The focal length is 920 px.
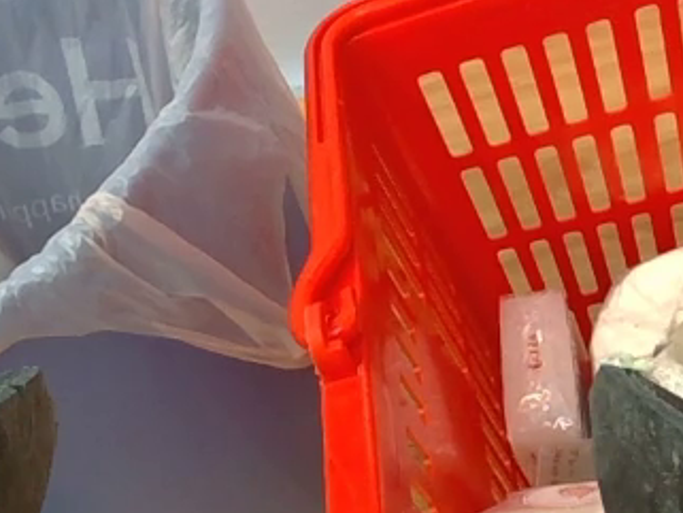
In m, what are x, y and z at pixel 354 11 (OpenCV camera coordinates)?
(0.004, -0.088, 0.333)

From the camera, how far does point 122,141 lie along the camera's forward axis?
0.452 metres

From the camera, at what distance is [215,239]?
0.928ft

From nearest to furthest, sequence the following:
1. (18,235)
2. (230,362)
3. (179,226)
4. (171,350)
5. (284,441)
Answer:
(179,226), (171,350), (230,362), (284,441), (18,235)

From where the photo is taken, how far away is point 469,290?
0.399m

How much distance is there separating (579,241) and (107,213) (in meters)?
0.235

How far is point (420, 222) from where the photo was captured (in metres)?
0.356

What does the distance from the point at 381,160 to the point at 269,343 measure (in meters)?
0.078

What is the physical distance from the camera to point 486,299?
16.21 inches

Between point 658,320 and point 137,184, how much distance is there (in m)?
0.215

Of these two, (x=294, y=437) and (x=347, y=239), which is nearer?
(x=347, y=239)

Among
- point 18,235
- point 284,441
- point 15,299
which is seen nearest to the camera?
point 15,299

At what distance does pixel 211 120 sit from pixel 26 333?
0.083 metres

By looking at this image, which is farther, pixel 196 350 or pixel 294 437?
pixel 294 437

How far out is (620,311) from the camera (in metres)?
0.371

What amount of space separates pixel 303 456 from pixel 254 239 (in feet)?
0.452

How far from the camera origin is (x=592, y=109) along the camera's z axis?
1.179 ft

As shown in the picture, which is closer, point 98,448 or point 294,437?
point 98,448

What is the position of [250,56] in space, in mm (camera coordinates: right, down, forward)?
(-31, -67, 309)

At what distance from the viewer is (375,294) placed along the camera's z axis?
265 mm

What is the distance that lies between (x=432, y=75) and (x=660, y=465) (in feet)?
0.828

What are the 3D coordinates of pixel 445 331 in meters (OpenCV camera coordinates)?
(0.037, 0.027, 0.331)

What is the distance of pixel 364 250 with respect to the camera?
0.272m
